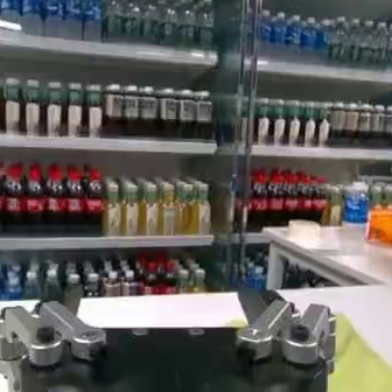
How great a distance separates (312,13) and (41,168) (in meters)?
1.36

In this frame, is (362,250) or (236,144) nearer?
(362,250)

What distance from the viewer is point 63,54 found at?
4.449ft

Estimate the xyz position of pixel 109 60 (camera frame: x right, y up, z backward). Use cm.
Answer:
(-33.0, 51.3, -142.3)

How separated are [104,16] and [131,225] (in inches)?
30.09

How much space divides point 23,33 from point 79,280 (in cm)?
91.8

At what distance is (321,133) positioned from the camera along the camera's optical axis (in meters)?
1.73

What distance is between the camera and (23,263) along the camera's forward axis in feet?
4.74

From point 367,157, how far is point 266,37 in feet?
2.24

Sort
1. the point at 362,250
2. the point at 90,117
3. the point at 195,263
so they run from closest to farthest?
the point at 362,250 < the point at 90,117 < the point at 195,263

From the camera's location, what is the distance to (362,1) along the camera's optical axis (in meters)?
1.77

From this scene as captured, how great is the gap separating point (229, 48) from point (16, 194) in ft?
3.07

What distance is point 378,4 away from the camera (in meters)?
1.80

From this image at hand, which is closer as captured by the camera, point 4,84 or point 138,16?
point 4,84

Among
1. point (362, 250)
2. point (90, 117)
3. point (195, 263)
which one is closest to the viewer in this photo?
point (362, 250)

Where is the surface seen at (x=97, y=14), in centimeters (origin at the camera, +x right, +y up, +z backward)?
(-35.3, 64.8, -133.7)

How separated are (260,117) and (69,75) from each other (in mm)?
803

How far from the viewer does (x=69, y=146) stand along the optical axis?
1321mm

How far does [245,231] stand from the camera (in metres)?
1.55

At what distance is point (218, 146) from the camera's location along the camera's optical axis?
151.9cm

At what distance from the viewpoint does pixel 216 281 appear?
5.076ft

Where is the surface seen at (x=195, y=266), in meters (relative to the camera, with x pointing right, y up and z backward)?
(-0.009, -0.289, -1.594)

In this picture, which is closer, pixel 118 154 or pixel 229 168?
pixel 229 168
